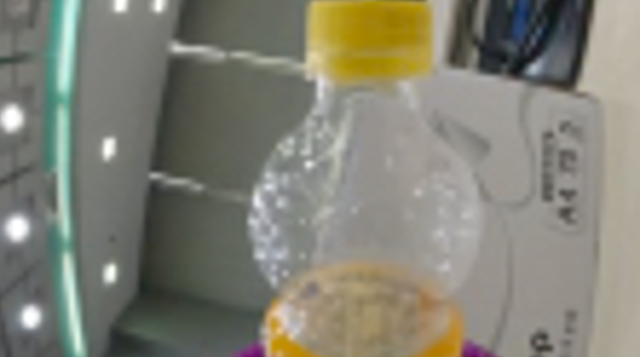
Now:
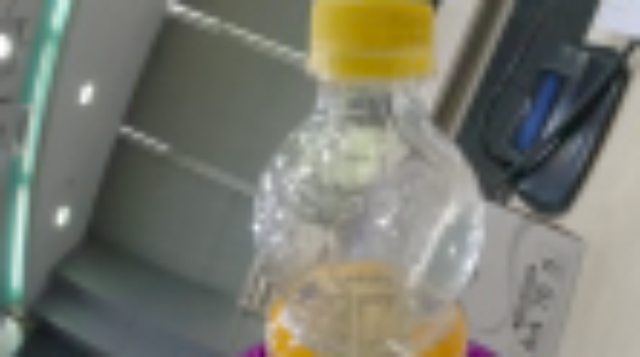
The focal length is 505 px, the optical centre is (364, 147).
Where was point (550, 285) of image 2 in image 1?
[572, 147]
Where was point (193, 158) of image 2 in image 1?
[231, 190]
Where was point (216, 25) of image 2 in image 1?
[222, 57]
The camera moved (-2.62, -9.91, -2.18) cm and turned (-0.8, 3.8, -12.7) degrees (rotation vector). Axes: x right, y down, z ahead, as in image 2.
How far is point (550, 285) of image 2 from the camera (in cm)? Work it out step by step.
Match in image 1: (572, 147)
Lens distortion: too large to triangulate
Depth: about 45.0 cm
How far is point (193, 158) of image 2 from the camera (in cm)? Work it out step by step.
Match in image 1: (231, 190)
Lens distortion: too large to triangulate
Depth: about 505.4 cm
